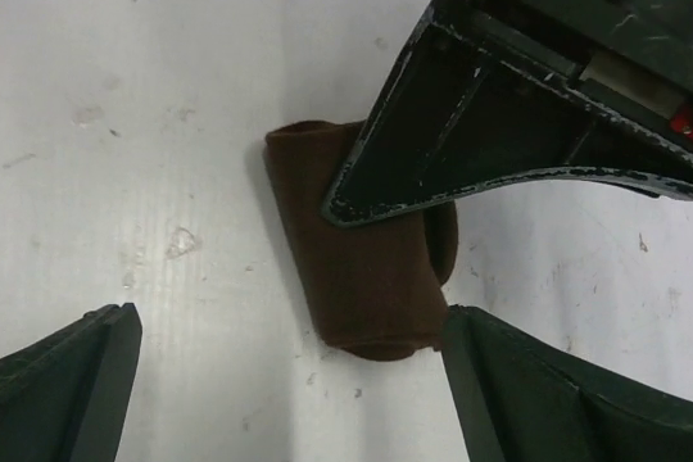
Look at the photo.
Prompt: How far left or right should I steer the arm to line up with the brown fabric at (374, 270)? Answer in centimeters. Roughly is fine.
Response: Estimate: 3 centimeters to the right.

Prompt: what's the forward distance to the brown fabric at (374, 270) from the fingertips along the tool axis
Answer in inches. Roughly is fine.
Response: Approx. 2 inches.

